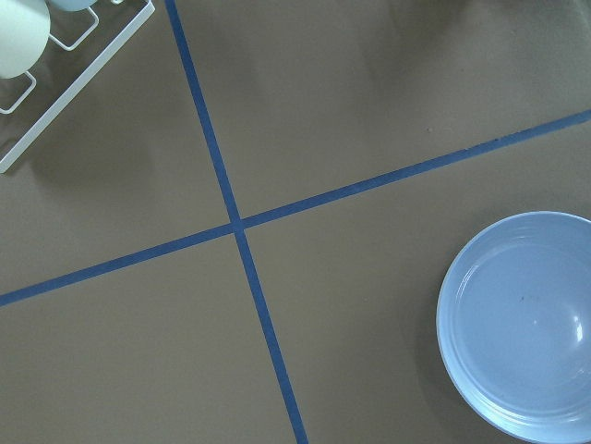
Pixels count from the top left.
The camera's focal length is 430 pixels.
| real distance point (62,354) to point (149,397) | 9cm |
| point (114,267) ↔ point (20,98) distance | 19cm |
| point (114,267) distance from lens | 40cm |
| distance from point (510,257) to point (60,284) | 42cm |
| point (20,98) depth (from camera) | 42cm |
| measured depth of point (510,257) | 40cm |
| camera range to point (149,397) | 39cm |
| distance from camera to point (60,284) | 40cm |
